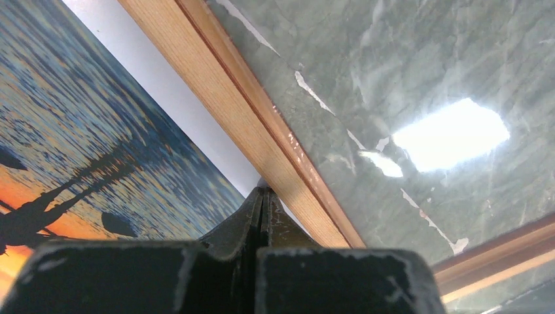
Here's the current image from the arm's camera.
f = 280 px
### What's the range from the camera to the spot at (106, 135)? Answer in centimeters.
Measured from the camera, the spot at (106, 135) is 12.2cm away.

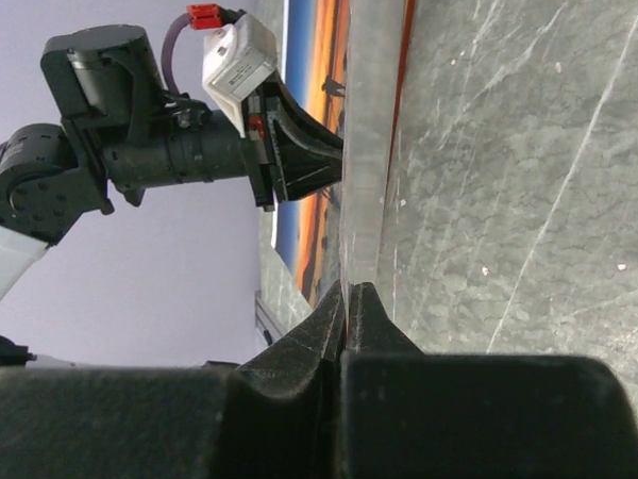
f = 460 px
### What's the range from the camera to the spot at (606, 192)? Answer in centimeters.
Measured from the camera, the spot at (606, 192) is 20.8cm away.

